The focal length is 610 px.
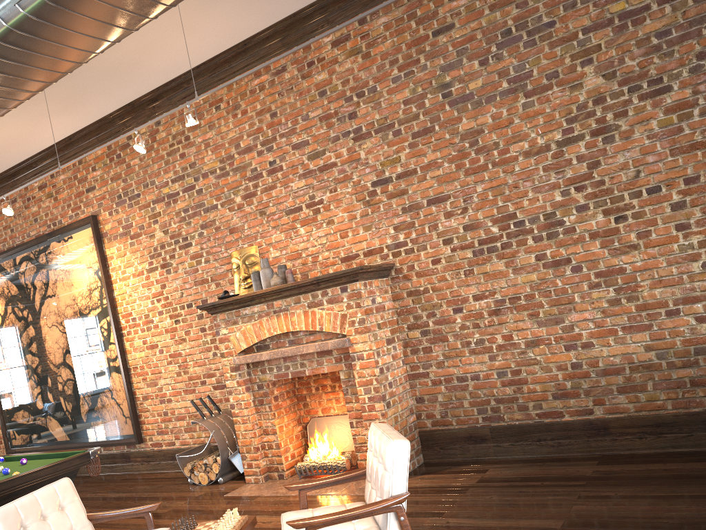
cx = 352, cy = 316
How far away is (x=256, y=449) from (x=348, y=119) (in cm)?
337

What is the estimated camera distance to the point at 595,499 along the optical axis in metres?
4.03

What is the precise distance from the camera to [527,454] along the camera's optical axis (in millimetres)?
5256

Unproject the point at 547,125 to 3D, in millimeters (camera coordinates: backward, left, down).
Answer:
(-4881, -1549, -1526)

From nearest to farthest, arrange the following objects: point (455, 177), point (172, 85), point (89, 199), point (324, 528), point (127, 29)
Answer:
point (324, 528) → point (127, 29) → point (455, 177) → point (172, 85) → point (89, 199)

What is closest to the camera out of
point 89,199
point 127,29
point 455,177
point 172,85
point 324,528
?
point 324,528

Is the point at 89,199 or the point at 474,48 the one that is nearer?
the point at 474,48

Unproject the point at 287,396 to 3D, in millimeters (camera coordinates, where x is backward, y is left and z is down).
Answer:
(-6360, 685, 823)

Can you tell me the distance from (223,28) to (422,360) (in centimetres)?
365

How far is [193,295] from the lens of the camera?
7.15 metres

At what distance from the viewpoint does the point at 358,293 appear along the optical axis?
17.5 ft

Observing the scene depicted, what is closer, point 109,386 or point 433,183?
point 433,183

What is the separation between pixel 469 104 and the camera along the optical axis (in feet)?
17.0

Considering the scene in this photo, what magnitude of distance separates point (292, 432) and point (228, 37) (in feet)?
13.1

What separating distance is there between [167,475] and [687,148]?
648cm

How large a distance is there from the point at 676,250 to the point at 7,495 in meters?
5.28

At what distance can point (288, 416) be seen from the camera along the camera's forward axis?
20.8ft

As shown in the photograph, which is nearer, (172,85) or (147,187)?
(172,85)

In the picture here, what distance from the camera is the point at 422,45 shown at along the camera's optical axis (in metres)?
5.34

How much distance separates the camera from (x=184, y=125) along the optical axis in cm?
692

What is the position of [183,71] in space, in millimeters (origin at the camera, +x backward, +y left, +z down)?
(-6529, 1815, -2623)

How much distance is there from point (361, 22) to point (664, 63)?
2.64 m

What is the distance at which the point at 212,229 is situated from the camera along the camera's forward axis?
6.88 metres
